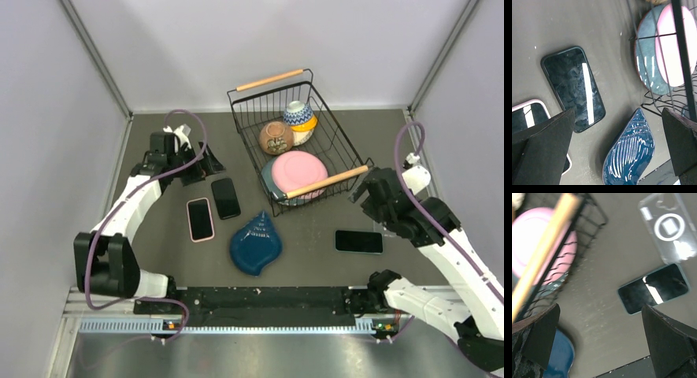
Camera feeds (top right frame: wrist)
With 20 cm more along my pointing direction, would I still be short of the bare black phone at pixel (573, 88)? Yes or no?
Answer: No.
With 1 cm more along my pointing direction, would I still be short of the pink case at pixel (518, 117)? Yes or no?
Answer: Yes.
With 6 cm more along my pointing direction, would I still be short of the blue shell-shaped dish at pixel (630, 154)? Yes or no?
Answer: No.
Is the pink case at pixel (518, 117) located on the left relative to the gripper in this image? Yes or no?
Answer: Yes.
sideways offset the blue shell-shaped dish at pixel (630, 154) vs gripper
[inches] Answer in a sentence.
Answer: The side-to-side move that centers the gripper on the blue shell-shaped dish at pixel (630, 154) is 1.2 in right.
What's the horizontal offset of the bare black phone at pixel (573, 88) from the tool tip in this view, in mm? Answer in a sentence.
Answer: The side offset from the fingertips to the bare black phone at pixel (573, 88) works out to 78 mm left.
